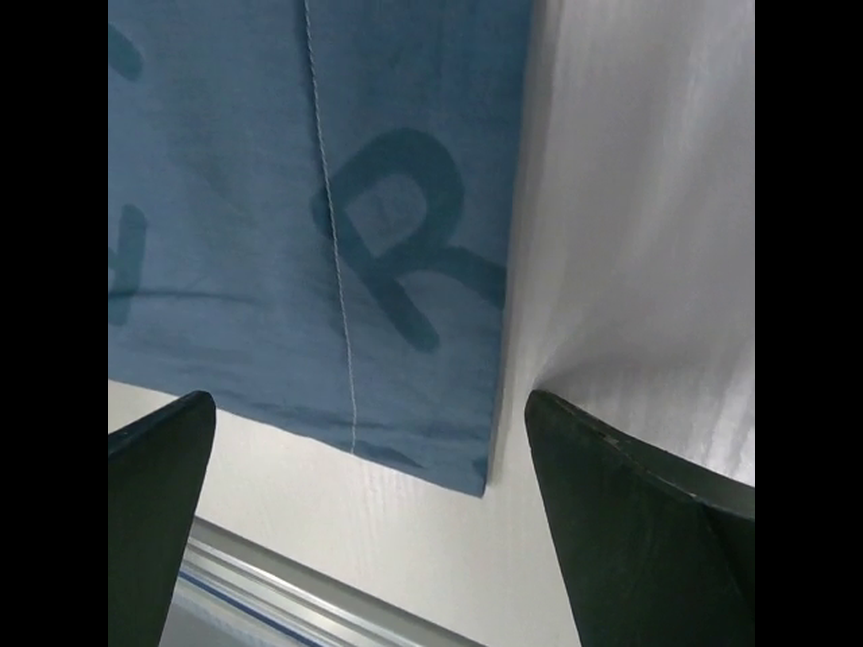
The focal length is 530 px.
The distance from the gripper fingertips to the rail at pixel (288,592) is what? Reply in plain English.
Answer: approx 227 mm
